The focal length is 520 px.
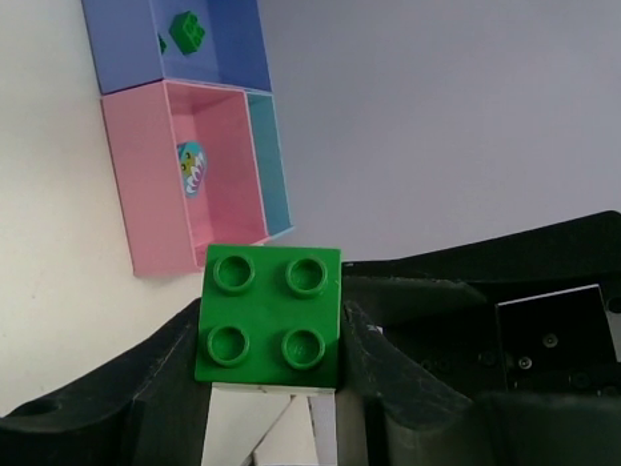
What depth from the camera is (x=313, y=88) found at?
72.3 cm

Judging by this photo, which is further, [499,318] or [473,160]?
[473,160]

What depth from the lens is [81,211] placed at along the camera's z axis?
0.422 metres

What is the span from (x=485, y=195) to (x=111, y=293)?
18.61 inches

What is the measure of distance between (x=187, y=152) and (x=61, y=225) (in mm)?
153

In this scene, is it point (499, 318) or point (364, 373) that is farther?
point (499, 318)

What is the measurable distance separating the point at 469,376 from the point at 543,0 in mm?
577

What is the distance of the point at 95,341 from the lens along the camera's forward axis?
42.3cm

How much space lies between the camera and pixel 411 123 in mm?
691

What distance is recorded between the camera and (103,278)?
43.8 cm

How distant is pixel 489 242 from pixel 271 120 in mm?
485

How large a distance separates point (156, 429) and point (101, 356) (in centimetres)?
38.6

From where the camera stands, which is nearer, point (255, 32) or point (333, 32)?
point (255, 32)

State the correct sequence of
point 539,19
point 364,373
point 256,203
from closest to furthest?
point 364,373 → point 256,203 → point 539,19

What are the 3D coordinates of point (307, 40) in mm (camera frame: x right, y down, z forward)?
(-5, -260, 713)

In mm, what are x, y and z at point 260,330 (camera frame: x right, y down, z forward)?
(-11, 21, 113)

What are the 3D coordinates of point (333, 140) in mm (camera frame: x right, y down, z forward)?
(32, -127, 728)

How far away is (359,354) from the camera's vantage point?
10.1 cm

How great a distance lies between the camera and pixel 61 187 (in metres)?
0.405

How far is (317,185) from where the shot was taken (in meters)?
0.748

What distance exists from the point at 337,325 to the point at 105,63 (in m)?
0.414

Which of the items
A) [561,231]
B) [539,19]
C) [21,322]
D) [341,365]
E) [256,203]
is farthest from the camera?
[539,19]

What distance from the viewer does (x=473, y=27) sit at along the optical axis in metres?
0.645
